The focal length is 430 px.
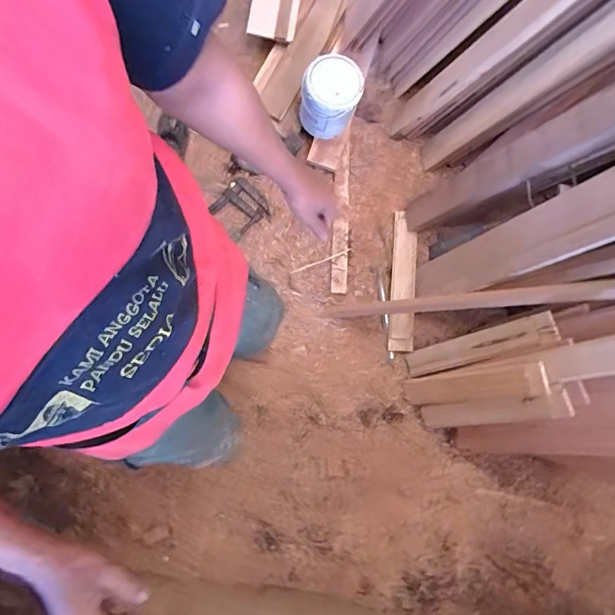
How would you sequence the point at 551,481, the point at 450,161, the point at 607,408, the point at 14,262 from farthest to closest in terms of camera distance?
the point at 450,161 → the point at 551,481 → the point at 607,408 → the point at 14,262

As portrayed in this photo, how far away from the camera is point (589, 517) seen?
1379 mm

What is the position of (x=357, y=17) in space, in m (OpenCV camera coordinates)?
(0.205, -1.186, 1.772)

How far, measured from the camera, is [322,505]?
1377 mm

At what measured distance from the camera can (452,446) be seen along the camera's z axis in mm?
1373

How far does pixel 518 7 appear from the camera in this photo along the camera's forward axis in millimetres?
1337

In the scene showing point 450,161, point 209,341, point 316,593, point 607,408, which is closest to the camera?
point 209,341

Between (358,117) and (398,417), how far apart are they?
1140mm

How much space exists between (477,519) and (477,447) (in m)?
0.23

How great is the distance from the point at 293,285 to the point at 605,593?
1.34 m

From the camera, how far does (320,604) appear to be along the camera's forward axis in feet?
4.08

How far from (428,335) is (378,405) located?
0.958ft

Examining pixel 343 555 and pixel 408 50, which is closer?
pixel 343 555

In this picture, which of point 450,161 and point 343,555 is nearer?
point 343,555

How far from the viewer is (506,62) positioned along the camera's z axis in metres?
1.41

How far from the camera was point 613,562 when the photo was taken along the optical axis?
52.75 inches

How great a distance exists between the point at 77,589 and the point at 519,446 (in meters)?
1.09

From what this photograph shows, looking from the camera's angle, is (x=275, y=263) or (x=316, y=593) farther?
(x=275, y=263)

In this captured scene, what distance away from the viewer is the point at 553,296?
1032 mm

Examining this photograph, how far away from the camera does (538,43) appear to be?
131.3cm

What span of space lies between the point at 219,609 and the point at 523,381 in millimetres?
992

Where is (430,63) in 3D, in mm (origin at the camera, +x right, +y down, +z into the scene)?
(460, -914, 1625)

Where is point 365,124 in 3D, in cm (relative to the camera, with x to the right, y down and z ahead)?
(23.3, -72.9, 172.7)
